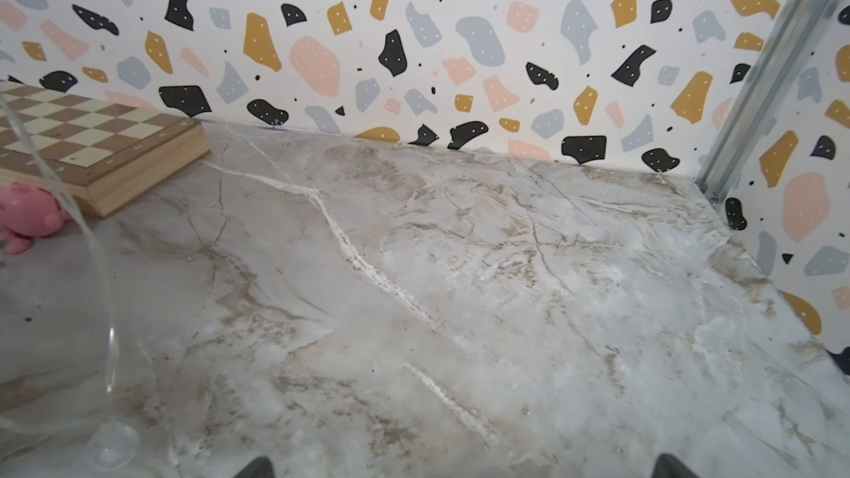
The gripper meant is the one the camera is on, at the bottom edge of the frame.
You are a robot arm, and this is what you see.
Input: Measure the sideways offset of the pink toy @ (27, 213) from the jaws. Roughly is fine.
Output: I'd say 30cm to the left.
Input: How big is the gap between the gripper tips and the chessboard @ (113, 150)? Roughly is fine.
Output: The gap is 39cm.
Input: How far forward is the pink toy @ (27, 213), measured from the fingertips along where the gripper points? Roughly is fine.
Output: Roughly 18cm.
